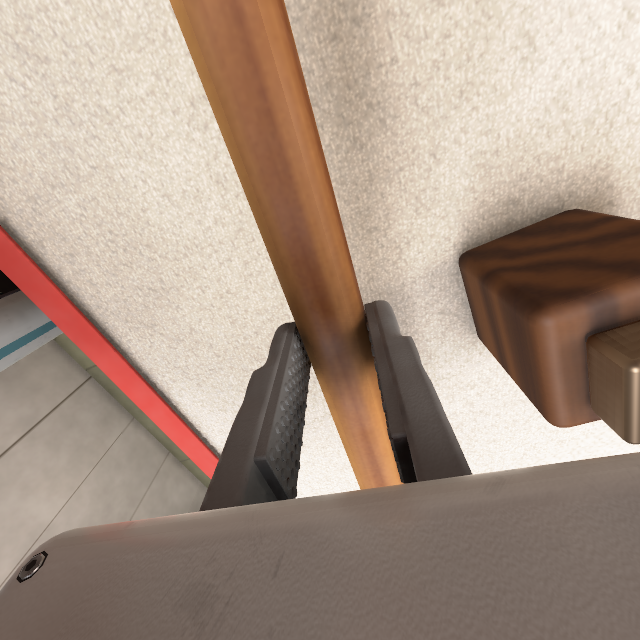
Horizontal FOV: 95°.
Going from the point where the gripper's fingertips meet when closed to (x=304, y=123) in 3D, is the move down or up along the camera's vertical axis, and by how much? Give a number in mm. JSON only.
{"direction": "up", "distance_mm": 58}

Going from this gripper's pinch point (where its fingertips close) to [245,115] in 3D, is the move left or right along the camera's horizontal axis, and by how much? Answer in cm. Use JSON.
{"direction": "left", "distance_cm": 2.9}

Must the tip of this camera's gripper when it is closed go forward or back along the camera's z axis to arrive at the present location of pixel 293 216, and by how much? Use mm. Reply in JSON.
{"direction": "back", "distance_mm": 51}

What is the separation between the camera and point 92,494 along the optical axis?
46.08 inches

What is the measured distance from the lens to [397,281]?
27.9 centimetres

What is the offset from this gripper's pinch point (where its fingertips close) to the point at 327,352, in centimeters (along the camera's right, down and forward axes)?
(-0.5, 1.4, -2.6)

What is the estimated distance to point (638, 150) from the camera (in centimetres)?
22.1

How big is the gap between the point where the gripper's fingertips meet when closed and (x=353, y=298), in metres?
0.034

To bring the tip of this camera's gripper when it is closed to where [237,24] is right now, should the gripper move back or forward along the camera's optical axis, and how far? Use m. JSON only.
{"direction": "back", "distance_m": 0.072}

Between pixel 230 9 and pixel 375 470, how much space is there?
183mm

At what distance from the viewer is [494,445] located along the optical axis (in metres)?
0.379

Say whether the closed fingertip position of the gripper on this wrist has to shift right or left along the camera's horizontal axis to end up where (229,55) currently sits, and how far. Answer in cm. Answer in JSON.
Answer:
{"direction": "left", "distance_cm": 3.2}

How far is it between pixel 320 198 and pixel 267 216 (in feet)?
0.060

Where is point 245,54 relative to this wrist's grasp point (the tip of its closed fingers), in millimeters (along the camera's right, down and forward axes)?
(-28, -69, -70)

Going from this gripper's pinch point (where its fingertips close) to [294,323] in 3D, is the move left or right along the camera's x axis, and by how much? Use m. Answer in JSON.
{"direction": "left", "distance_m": 0.019}

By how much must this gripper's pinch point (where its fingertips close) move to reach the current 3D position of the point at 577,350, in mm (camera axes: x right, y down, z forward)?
(135, 18, 17)

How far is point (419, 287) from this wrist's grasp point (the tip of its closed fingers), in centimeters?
16.4

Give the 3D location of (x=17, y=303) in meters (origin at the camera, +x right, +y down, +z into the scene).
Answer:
(-0.512, -0.028, 0.494)

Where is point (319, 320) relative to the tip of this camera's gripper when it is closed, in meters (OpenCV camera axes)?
(-0.008, 0.001, -0.033)
